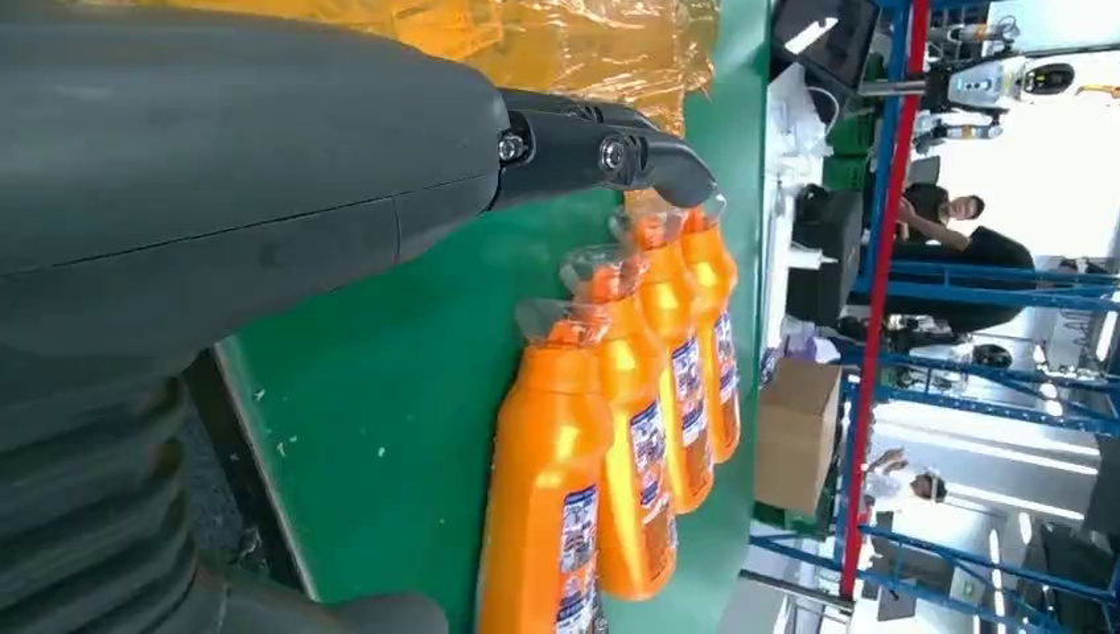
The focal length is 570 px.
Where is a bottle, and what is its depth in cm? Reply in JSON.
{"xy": [554, 416], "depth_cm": 35.8}
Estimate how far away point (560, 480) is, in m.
0.35
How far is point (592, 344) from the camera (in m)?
0.39
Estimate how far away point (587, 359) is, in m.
0.37
